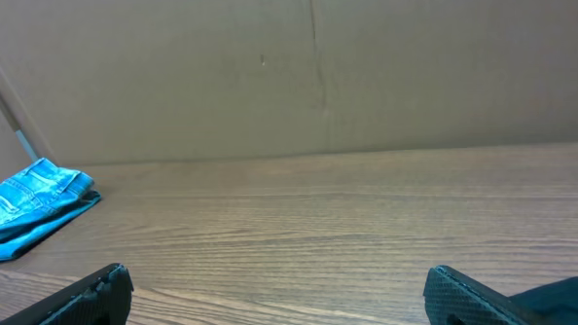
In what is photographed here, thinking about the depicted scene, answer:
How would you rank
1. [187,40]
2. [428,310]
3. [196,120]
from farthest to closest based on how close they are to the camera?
[196,120]
[187,40]
[428,310]

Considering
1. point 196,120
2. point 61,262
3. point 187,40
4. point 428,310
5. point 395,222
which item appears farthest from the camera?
point 196,120

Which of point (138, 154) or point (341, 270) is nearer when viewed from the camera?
point (341, 270)

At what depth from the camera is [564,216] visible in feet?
1.22

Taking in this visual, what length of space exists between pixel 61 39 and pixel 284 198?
0.61m

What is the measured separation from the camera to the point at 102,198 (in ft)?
2.11

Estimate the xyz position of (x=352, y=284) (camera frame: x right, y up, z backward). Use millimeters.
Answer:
(67, -128, -332)

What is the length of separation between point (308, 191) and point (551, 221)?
1.018 ft

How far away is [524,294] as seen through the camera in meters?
0.29

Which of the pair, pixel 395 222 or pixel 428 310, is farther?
pixel 395 222

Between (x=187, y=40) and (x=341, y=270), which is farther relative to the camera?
(x=187, y=40)

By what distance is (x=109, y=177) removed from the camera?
744mm

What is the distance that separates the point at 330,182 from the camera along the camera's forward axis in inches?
21.26

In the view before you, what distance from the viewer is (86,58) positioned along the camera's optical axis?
0.68 m

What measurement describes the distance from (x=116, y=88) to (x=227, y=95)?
0.902ft

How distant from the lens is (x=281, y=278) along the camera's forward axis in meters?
0.36

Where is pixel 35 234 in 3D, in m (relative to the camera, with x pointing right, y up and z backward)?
(-0.431, -0.122, -0.514)

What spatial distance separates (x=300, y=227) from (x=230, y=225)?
10.9 cm

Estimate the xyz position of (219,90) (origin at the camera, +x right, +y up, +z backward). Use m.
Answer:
(-0.141, 0.144, -0.635)

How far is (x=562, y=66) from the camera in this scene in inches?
19.19

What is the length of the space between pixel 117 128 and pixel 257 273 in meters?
0.59

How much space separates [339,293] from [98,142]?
0.76 m

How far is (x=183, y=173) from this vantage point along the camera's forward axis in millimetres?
689
